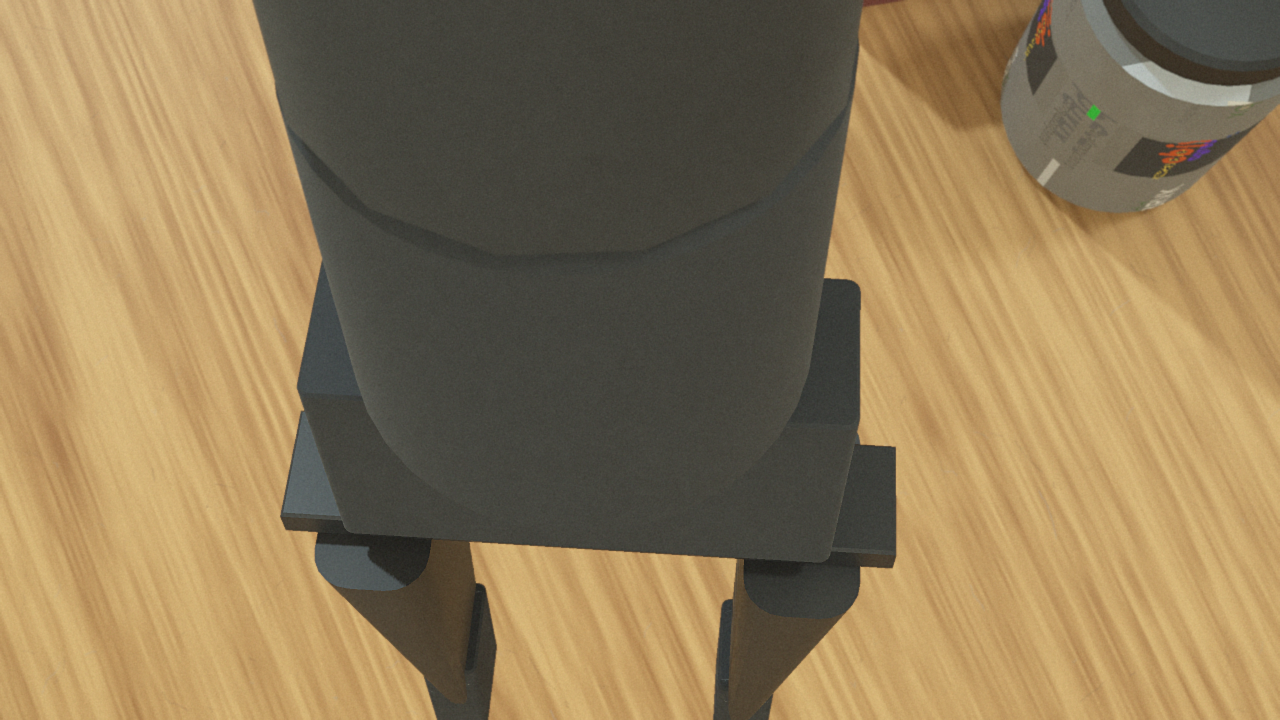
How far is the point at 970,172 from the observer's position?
569mm

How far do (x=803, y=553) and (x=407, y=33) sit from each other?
0.461 feet

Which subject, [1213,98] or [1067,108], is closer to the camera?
[1213,98]

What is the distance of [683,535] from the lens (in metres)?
0.260

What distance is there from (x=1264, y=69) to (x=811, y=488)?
10.13 inches

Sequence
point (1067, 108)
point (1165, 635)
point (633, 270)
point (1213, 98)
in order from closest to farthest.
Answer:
point (633, 270) < point (1213, 98) < point (1067, 108) < point (1165, 635)

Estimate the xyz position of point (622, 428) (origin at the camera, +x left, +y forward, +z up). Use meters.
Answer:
(0.002, 0.195, -0.008)

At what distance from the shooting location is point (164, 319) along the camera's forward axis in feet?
1.841

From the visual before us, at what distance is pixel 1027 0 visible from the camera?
580mm

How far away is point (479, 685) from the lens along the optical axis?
1.092 feet

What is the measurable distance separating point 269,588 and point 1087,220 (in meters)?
0.291

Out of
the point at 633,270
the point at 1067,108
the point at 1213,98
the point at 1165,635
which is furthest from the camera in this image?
the point at 1165,635

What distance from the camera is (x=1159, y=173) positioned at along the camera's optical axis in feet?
1.698

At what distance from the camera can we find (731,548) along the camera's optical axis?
0.861ft

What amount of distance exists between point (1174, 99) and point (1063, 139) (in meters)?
0.065

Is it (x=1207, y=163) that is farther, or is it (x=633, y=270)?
(x=1207, y=163)

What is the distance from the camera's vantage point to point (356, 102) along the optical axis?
153 mm

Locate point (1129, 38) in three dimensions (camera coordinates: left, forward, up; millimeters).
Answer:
(-129, 453, 85)

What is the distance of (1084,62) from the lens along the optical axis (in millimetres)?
478

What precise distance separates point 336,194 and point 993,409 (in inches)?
16.11

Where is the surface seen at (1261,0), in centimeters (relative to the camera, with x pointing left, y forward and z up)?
(-16.0, 44.3, 9.3)

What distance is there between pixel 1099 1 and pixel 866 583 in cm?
19.3
